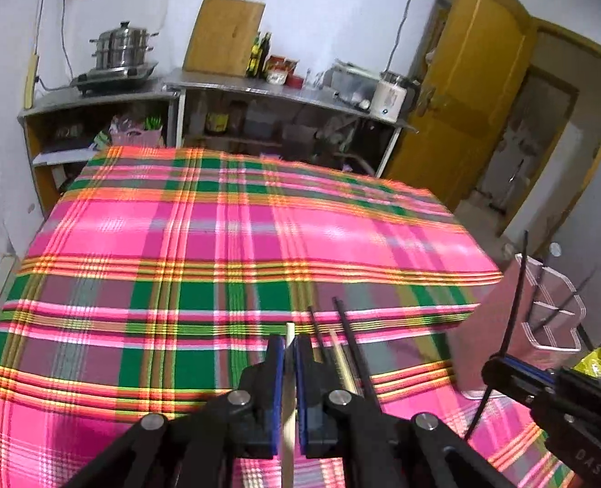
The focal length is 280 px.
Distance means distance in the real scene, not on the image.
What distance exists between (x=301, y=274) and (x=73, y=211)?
31.9 cm

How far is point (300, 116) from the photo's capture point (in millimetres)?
1422

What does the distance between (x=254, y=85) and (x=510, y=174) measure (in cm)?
363.9

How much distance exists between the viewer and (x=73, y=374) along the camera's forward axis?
15.5 centimetres

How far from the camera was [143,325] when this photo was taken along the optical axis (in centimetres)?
21.4

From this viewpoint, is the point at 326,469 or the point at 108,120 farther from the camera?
the point at 108,120

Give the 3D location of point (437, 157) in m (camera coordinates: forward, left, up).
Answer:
(1.547, -0.854, 0.550)

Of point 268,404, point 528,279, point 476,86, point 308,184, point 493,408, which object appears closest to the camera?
point 268,404

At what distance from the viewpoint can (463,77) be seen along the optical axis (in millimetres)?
1180

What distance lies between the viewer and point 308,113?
142.2cm

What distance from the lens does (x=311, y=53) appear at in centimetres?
128.0

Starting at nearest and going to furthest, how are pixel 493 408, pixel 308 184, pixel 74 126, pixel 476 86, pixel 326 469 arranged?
pixel 326 469, pixel 493 408, pixel 308 184, pixel 74 126, pixel 476 86

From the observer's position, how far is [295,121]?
1.43 m

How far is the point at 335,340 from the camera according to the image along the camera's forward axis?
260 mm

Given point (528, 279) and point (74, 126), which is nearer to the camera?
point (528, 279)

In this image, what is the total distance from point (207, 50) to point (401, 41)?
1.11 meters

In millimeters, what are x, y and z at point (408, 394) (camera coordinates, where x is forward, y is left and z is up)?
(232, -108, -144)

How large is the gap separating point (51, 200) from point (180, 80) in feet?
2.85

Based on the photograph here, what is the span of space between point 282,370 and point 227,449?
4.0cm

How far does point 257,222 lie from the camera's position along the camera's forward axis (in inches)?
14.23

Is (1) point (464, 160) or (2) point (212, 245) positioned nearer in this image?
(2) point (212, 245)

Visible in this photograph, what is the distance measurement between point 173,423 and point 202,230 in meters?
0.28

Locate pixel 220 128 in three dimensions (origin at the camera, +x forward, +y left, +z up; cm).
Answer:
(131.6, 40.3, 60.1)
